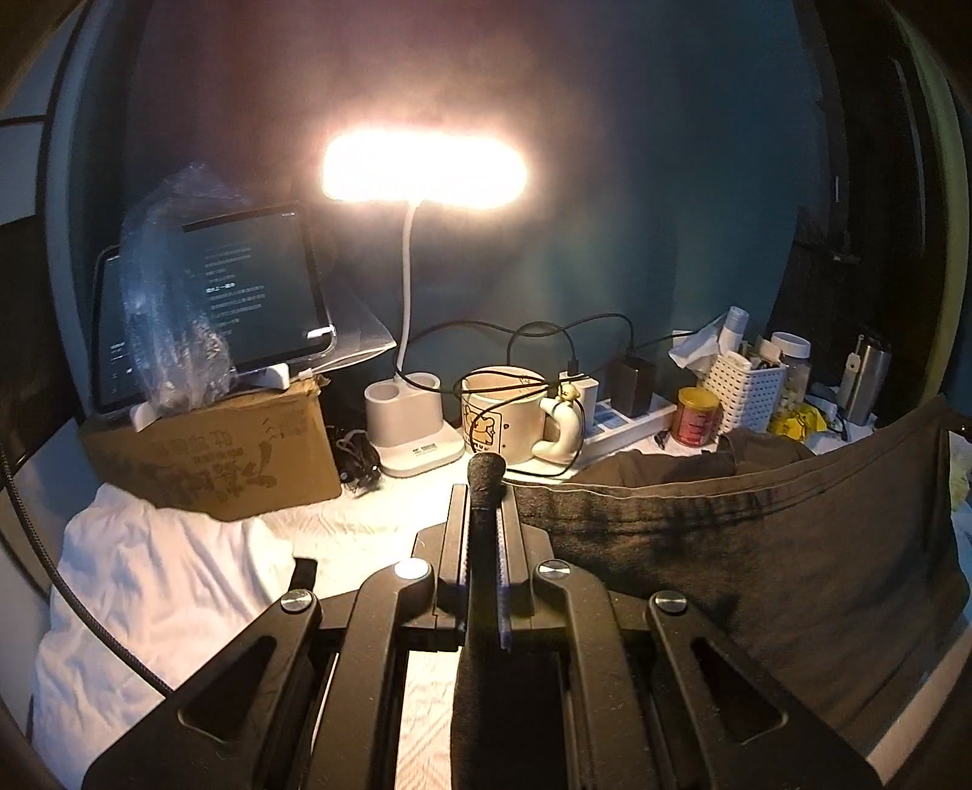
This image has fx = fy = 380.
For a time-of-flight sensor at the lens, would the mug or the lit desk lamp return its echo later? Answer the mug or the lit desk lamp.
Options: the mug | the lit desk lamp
the mug
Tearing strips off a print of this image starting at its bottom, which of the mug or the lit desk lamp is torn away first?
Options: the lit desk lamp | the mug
the mug
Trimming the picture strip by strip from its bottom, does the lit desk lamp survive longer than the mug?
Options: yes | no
yes
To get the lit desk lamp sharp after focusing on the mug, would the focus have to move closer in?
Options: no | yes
yes
